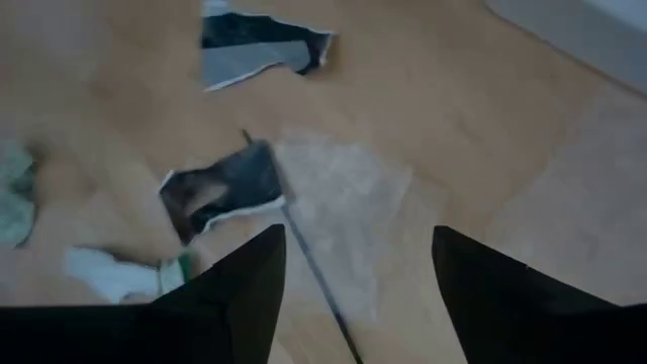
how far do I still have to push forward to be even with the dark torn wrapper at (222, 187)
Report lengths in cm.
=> Approx. 11.4 centimetres
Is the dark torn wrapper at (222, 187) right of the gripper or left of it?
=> Left
